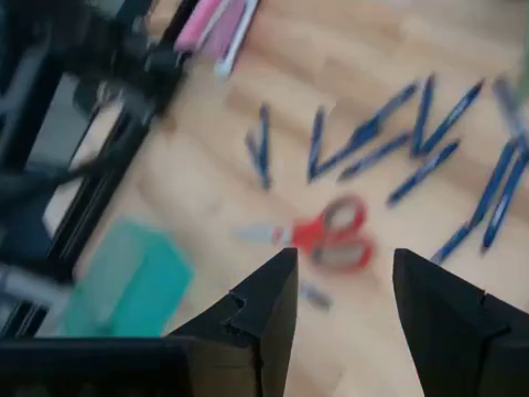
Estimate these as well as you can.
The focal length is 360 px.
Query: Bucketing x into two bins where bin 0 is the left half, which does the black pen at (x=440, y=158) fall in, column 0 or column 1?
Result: Column 1.
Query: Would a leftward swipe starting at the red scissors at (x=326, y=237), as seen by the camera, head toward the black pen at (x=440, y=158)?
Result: No.
